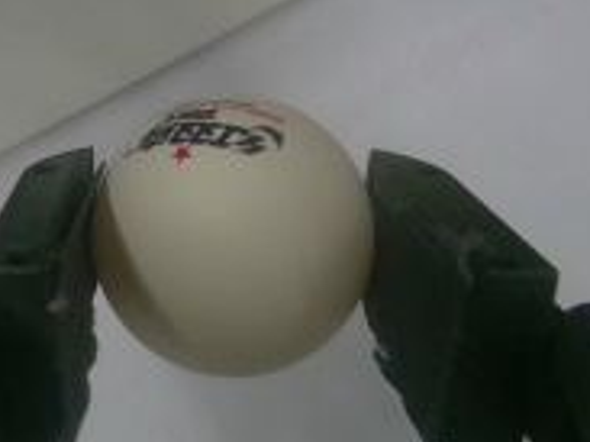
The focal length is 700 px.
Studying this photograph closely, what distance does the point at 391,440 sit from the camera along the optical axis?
0.792 feet

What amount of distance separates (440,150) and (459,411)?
0.709ft

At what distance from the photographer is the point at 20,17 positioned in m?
0.190

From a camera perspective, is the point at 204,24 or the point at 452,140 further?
the point at 452,140

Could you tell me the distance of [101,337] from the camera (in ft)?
0.774

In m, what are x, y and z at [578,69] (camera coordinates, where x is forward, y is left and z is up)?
(0.313, -0.115, 0.064)

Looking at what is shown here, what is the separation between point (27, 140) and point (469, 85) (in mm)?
180

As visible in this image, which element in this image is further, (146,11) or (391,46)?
(391,46)

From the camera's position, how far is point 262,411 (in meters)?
0.237

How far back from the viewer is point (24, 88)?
220mm

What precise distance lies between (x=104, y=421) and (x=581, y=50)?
245 mm

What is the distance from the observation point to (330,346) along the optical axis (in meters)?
0.249

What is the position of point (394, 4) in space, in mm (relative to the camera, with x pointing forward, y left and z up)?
(312, -42, 94)

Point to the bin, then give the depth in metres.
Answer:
(11, 27), 0.190 metres

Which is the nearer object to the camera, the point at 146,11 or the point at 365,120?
the point at 146,11

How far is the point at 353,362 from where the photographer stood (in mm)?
249

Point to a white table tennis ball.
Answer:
[230,233]

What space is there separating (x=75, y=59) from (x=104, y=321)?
0.297 ft

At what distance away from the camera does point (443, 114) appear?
0.294m
